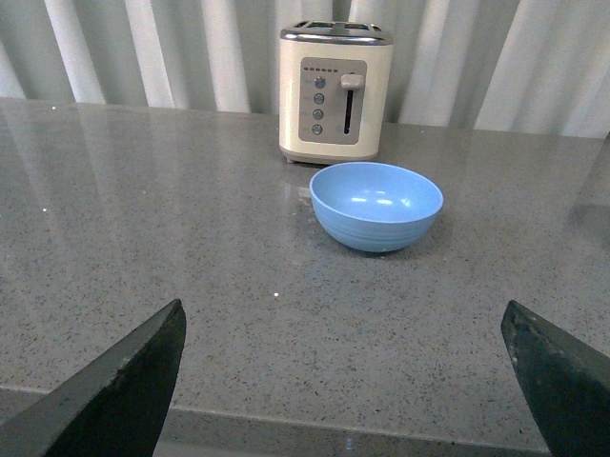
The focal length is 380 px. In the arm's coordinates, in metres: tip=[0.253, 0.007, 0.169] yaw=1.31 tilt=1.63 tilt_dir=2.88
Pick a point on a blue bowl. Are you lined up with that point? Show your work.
Blue bowl: at (374, 207)
Where the gripper would land if lowered vertically: below the picture
Offset right in the picture: about 0.076 m
Offset up in the picture: about 0.334 m
Picture right, in the arm's axes = (cos(yaw), sin(yaw)) = (cos(1.31), sin(1.31)) = (0.258, 0.966)
Picture up, in the arm's axes = (-sin(yaw), cos(yaw)) = (-0.966, 0.258)
Move = offset right * picture right + offset up * picture up = 0.076 * (0.258, 0.966) + 0.334 * (-0.966, 0.258) = (-0.303, 0.160) m
Goal = tip + move = (0.253, 0.007) + (-0.303, 0.160) = (-0.050, 0.167) m
Length of the move = sqrt((-0.303)^2 + 0.160^2) = 0.343 m
Lined up (within 0.02 m)? 0.343 >= 0.02, so no
